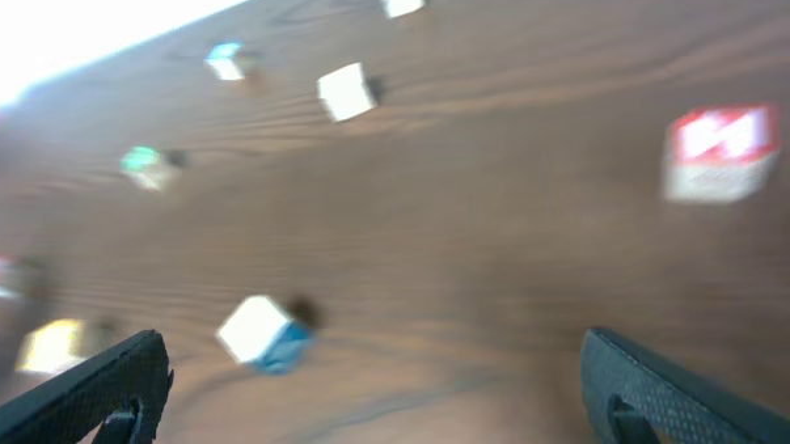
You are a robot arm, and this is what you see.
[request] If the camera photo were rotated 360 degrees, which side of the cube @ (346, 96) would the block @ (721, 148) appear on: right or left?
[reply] Right.
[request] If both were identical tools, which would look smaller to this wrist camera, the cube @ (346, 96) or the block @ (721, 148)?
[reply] The cube.
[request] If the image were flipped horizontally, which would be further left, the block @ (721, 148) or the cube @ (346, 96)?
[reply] The block.
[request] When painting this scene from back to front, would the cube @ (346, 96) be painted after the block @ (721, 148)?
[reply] No.
